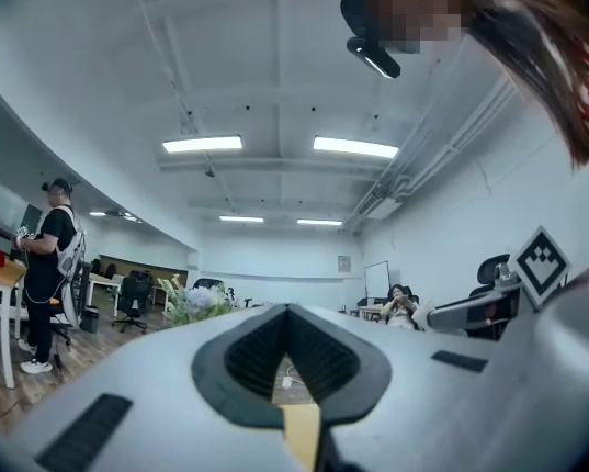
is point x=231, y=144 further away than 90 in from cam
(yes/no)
no

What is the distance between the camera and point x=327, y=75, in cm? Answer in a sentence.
The estimated depth of point x=327, y=75 from the camera is 160.7 cm.

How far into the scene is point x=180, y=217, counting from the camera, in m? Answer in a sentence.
In this image, the depth of point x=180, y=217 is roughly 3.802 m.

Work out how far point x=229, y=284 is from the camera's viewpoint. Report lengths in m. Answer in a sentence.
From the lens, point x=229, y=284 is about 4.679 m away.

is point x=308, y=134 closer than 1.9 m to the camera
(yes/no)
no

